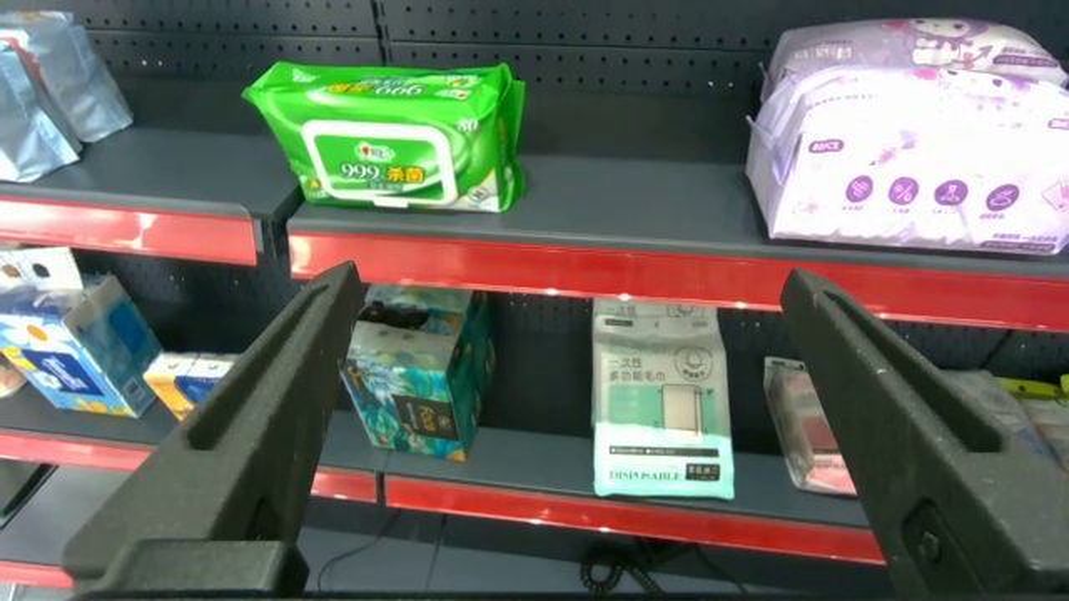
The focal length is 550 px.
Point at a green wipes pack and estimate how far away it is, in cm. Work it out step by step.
Pixel: (386, 134)
Opposite edges: (274, 136), (518, 137)
Span in pixels = √((518 − 274)² + (137 − 136)²) = 244 px
Real span ≈ 18.6 cm
Depth = focal length × real span ÷ span in pixels = 550 × 18.6 ÷ 244 = 41.9 cm
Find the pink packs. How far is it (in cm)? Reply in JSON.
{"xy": [911, 142], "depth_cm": 36.5}
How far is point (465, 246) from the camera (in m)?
0.43
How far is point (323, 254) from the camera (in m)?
0.44
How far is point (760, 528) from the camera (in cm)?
67.7
